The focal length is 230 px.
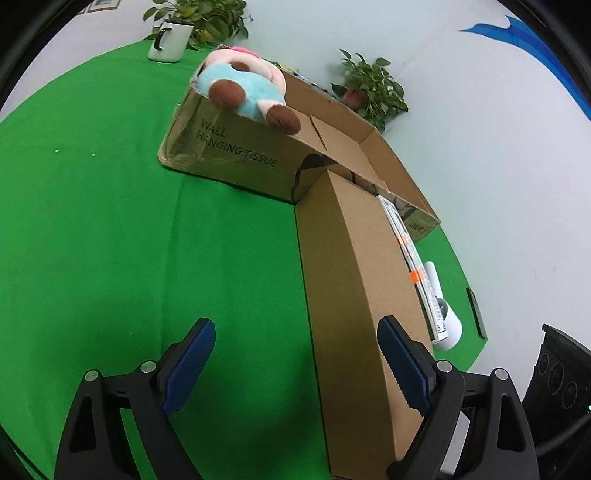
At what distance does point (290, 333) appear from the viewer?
180 millimetres

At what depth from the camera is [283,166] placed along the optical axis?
8.58 inches

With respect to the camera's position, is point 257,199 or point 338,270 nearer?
point 338,270

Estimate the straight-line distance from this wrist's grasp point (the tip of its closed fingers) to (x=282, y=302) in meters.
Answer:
0.07

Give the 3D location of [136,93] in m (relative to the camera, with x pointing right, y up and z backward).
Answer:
(-0.276, 0.275, -0.242)

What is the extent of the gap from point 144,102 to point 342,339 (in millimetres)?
423

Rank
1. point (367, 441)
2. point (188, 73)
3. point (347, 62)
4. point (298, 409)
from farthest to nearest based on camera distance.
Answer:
point (347, 62) > point (188, 73) > point (298, 409) > point (367, 441)

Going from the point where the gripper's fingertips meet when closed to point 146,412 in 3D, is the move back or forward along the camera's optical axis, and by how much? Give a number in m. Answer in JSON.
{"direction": "back", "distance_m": 0.085}

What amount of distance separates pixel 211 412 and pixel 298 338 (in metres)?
0.09

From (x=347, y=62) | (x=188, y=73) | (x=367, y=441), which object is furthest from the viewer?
(x=347, y=62)

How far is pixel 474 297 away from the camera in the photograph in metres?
0.56

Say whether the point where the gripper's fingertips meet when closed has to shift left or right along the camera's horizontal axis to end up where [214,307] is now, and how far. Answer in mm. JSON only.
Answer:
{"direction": "left", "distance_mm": 61}

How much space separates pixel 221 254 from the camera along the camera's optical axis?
190 millimetres

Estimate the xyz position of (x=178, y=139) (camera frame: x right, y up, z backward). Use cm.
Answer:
(-11.0, 10.7, -17.2)

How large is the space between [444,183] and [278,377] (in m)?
0.90

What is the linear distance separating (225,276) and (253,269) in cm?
2.8

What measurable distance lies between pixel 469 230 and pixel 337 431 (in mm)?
789

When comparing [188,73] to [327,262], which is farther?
[188,73]

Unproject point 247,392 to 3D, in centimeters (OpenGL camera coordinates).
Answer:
(-3.4, -9.6, -13.5)

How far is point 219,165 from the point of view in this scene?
0.20m

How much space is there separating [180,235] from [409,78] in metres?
1.35

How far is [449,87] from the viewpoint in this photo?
646mm

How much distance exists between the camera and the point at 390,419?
10.3cm

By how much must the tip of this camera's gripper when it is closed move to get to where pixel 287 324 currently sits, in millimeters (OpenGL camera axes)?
(-7, -24, -54)

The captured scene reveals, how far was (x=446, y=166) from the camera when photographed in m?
0.71

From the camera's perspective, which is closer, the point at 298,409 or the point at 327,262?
the point at 298,409

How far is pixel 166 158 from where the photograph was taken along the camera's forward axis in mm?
188
